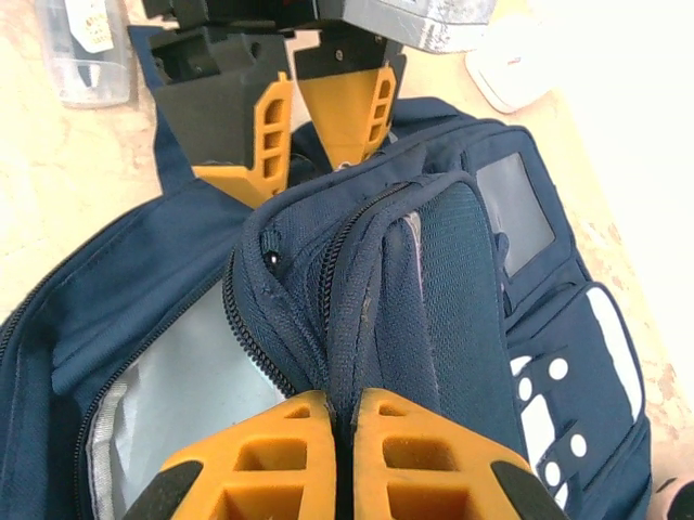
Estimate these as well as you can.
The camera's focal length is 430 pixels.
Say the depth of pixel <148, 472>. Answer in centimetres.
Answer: 18.4 cm.
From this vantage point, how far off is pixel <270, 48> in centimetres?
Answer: 15.7 cm.
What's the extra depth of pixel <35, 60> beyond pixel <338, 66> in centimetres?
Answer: 4.6 cm.
